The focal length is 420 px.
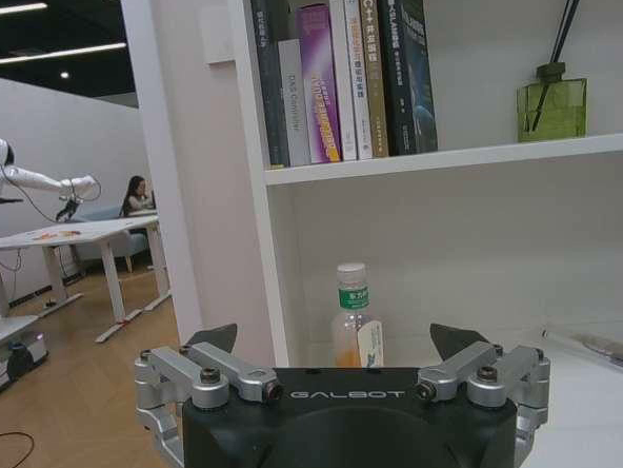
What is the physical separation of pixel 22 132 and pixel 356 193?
14.983 feet

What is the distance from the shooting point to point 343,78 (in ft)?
1.754

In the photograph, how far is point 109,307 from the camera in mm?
3565

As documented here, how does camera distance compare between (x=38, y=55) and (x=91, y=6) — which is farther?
(x=91, y=6)

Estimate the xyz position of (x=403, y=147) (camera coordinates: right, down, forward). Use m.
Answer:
(0.119, -0.112, 0.535)

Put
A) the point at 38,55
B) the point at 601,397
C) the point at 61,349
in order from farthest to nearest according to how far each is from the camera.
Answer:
1. the point at 38,55
2. the point at 61,349
3. the point at 601,397

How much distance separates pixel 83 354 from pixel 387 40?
111.73 inches

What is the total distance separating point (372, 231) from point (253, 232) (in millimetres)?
213

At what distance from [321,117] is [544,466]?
0.473 meters

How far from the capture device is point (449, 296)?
757mm

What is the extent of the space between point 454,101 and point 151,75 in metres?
0.523

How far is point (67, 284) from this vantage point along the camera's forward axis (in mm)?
4448

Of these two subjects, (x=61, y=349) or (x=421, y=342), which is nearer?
(x=421, y=342)

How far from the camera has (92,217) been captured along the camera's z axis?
4543 millimetres

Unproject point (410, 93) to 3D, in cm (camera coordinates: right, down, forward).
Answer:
(12.9, -18.2, 53.7)

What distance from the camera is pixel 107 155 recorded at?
527.9 cm

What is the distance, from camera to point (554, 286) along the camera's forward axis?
73.7cm

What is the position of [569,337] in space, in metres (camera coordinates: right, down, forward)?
(0.426, 0.171, 0.674)

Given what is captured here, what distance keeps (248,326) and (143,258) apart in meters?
4.736

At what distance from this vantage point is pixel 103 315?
3.367 meters

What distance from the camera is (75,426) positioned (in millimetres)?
1902

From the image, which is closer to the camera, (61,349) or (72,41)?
(61,349)

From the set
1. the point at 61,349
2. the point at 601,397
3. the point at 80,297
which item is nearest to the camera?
the point at 601,397
